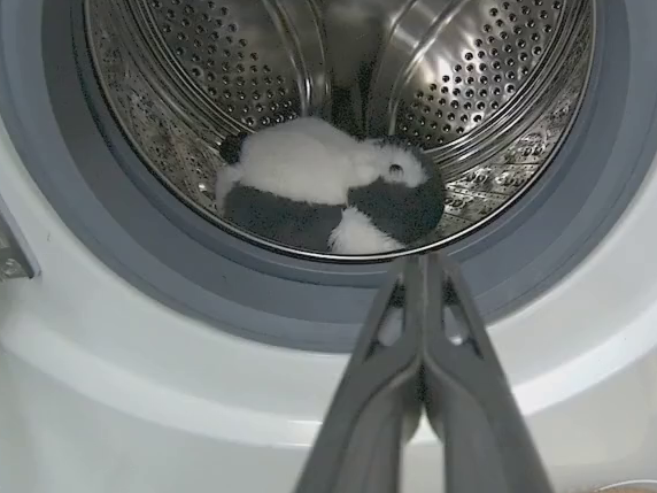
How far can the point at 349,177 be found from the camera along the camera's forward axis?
50.9 centimetres

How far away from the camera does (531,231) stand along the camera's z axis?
1.156 ft

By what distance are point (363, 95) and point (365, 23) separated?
0.084 meters

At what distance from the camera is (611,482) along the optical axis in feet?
1.425

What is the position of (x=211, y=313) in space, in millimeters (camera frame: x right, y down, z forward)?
(-72, 42, 371)

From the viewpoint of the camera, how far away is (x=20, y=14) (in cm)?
26.9

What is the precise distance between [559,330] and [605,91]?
0.531 ft

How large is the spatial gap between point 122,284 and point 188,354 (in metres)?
0.066

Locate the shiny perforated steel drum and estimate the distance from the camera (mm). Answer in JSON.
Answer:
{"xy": [489, 35], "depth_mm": 628}

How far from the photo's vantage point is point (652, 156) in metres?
0.286

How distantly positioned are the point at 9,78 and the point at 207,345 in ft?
0.622

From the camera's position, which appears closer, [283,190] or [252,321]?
[252,321]

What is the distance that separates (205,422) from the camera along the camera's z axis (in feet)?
1.362

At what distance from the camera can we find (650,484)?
0.437m

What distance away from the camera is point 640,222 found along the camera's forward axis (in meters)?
0.310

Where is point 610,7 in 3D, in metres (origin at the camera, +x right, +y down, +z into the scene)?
(0.144, -0.125, 0.268)
